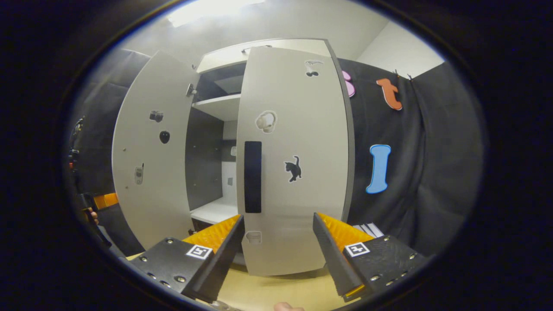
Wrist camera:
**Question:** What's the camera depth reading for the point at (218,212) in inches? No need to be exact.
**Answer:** ~17 inches

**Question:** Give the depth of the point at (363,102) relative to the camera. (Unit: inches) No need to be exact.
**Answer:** ~25 inches

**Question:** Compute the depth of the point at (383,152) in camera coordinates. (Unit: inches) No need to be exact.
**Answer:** ~24 inches

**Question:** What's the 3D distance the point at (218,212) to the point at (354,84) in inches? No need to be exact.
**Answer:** ~41 inches

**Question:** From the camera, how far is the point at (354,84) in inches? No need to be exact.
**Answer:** ~25 inches

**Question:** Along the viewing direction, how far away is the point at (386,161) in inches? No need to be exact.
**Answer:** ~24 inches

